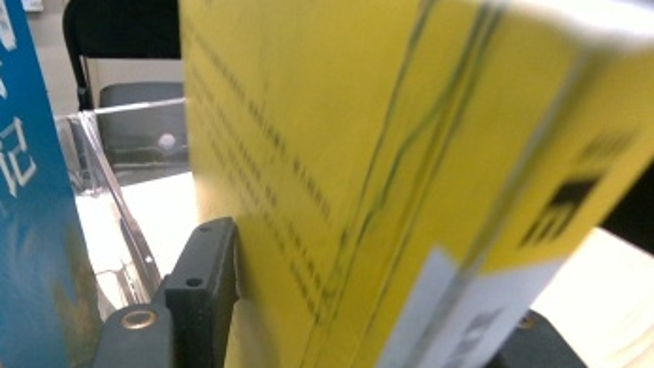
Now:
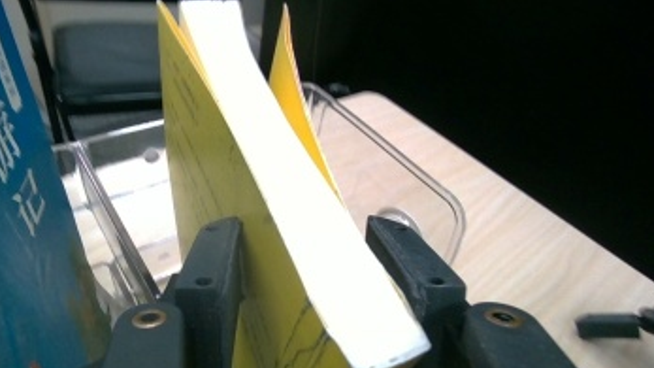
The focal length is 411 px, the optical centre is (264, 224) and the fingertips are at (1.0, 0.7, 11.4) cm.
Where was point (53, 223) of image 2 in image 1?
[45, 194]
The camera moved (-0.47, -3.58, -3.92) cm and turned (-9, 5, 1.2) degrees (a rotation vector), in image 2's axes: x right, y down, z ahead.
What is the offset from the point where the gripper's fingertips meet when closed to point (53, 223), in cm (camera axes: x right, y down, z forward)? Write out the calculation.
Match in image 1: (45, 194)
Lens distortion: small
With the camera's turn undone = (45, 194) rotated by (9, -5, -1.2) degrees = (-11, 130)
Disparity in y = 130 − 223 = -93 px
Pixels from centre = 130 − 224 = -94 px
Depth = (focal length × move down − pixels from centre × move ahead) / disparity = (411 × (-3.58) − (-94) × (-3.92)) / (-93) = (-1471.38 − 368.48) / (-93) = -1839.86 / (-93) = 19.8 cm
Right of the camera = (x − centre x) × depth / focal length = (53 − 264) × 19.8 / 411 = -10.2 cm
Down from the camera = (y − centre y) × depth / focal length = (223 − 224) × 19.8 / 411 = 0.0 cm
Offset = (right, down, depth) − fingertips = (-10.2, 0.0, 19.8) − (1.0, 0.7, 11.4) = (-11.2, -0.7, 8.4) cm
Between the fingers? no
